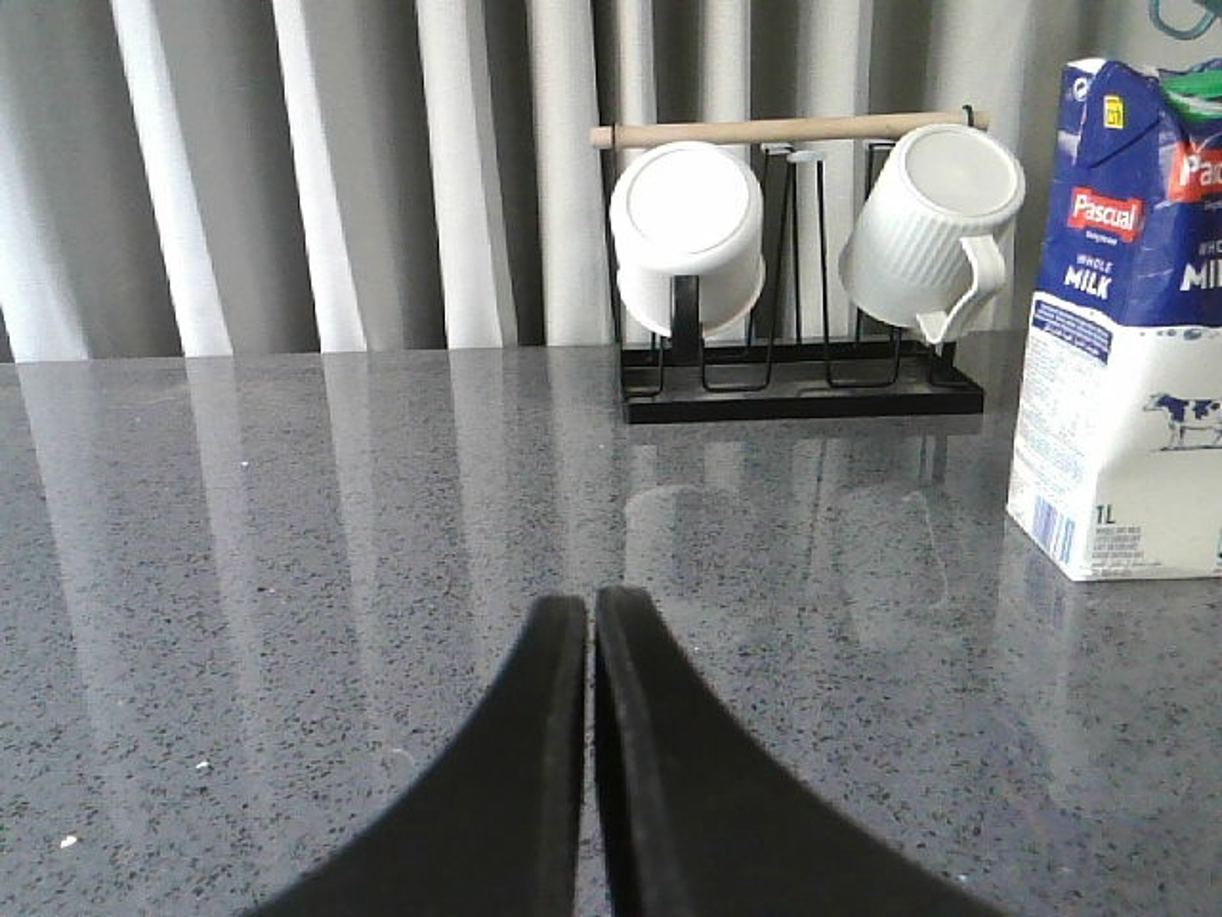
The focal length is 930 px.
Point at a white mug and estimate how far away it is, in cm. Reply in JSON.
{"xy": [923, 262], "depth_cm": 53.4}
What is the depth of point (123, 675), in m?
0.36
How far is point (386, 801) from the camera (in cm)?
28.7
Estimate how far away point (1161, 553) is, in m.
0.39
